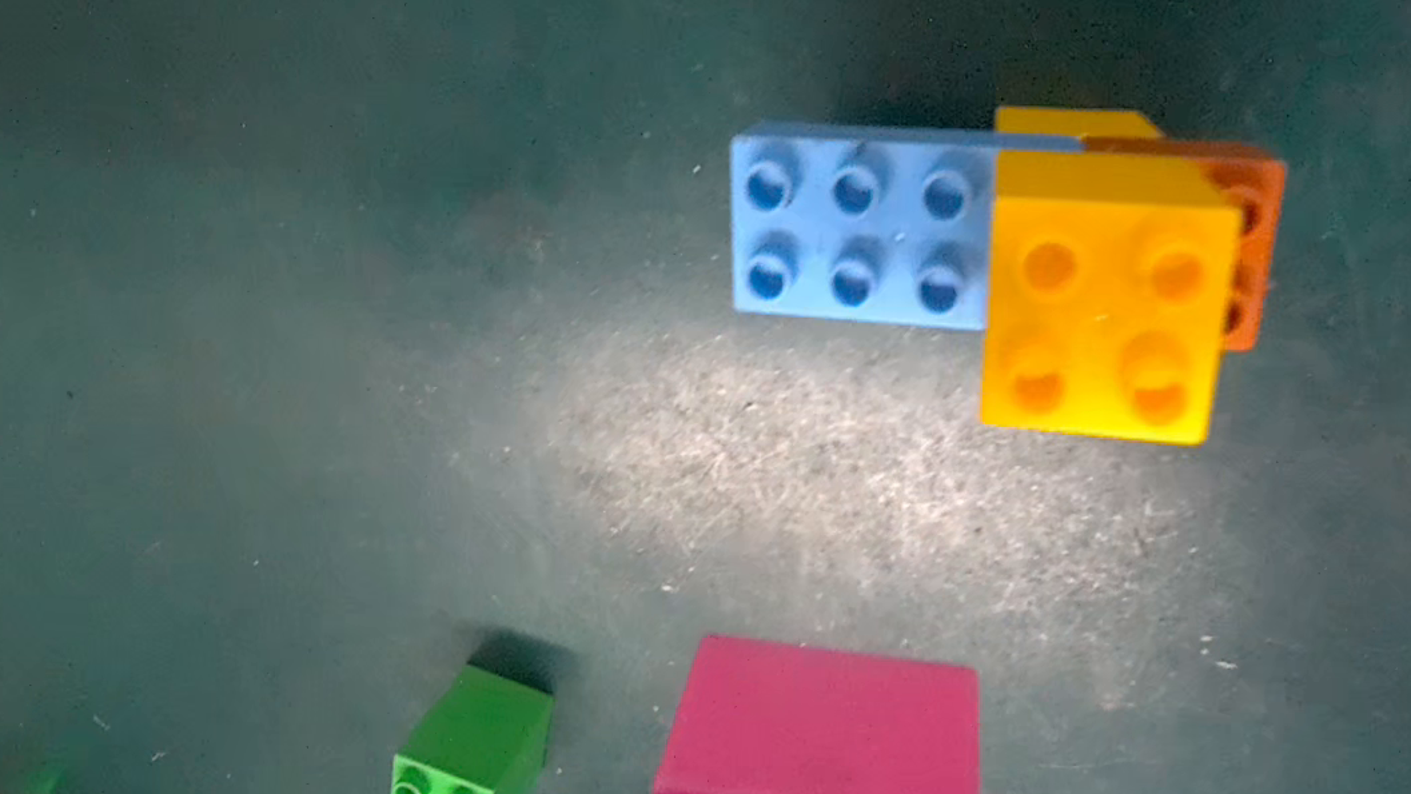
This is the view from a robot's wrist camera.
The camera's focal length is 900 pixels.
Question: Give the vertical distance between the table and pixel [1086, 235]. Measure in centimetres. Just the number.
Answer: 9.8

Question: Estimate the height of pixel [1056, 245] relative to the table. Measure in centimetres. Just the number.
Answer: 9.6

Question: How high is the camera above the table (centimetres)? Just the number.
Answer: 22.2

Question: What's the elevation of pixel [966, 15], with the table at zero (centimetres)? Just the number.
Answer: 0.0

